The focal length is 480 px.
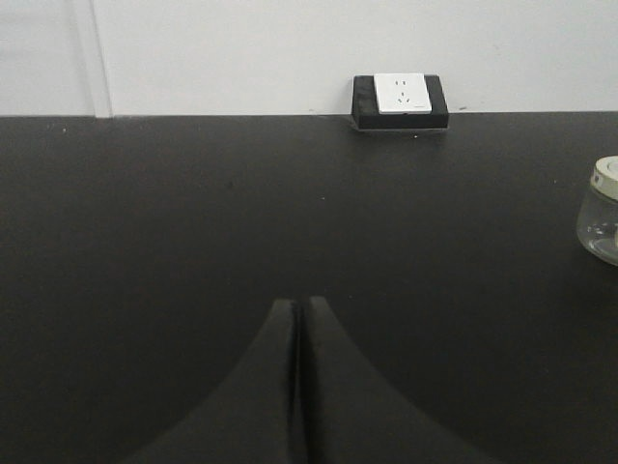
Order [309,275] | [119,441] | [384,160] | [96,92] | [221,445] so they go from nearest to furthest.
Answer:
[221,445], [119,441], [309,275], [384,160], [96,92]

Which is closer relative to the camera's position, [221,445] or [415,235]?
[221,445]

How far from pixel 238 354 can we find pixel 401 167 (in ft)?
1.257

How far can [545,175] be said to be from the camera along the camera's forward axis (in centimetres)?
61.1

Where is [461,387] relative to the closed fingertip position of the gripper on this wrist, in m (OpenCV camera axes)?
(0.102, 0.081, 0.182)

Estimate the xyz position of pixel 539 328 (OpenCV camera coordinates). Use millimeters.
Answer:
(177, 86, 354)

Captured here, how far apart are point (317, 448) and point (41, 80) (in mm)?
875

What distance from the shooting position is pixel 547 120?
0.826 metres

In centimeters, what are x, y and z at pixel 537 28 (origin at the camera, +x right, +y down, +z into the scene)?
(39.9, -30.4, 80.7)

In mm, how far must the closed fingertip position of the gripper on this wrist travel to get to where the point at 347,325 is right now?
241

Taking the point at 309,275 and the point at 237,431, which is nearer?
the point at 237,431

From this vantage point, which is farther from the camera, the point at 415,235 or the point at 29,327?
the point at 415,235

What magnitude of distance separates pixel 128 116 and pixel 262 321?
1.941 ft

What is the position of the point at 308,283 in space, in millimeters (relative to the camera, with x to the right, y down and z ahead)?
(9, 61, 399)

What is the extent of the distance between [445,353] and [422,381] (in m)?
0.033

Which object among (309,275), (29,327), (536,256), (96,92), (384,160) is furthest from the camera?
(96,92)

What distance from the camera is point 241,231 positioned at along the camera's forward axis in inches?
18.72

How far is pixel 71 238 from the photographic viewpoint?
451 millimetres

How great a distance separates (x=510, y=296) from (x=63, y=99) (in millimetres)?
755

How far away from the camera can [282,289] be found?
39.2 centimetres

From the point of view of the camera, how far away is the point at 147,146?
2.240 feet

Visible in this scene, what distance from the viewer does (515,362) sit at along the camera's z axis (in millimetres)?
323

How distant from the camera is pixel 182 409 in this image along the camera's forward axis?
285 mm

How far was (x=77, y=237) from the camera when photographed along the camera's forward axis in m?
0.453

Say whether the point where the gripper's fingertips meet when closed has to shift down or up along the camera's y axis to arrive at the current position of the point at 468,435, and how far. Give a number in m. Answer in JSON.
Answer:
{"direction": "down", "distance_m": 0.097}

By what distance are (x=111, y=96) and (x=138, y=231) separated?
1.427 ft

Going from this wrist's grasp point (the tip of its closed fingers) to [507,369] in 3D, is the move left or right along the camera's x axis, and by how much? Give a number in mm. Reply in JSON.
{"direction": "right", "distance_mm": 137}
